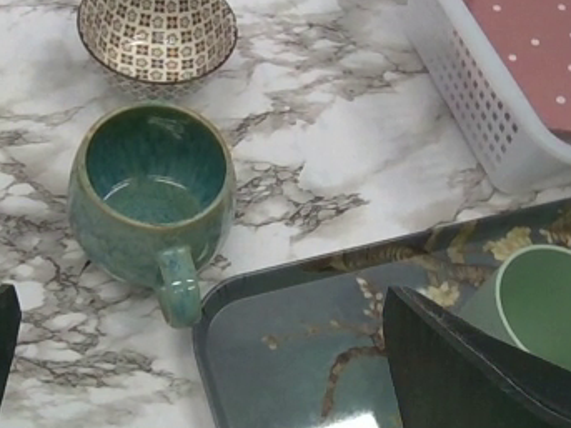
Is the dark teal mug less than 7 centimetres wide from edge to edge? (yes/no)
No

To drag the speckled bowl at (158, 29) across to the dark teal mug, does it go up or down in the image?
Down

